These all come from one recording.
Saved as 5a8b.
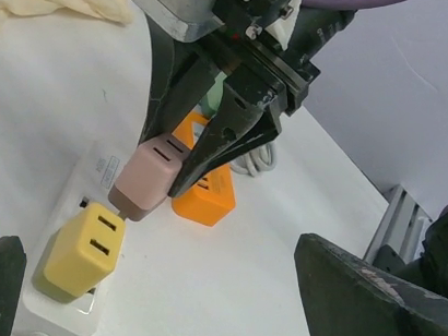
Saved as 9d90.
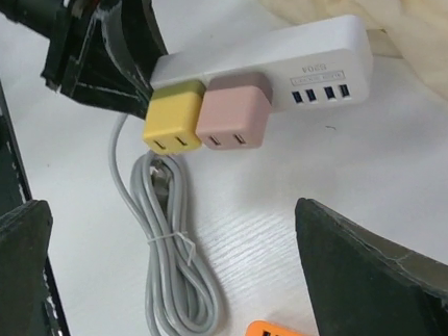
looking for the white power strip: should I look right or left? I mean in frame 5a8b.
left

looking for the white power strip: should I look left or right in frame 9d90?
right

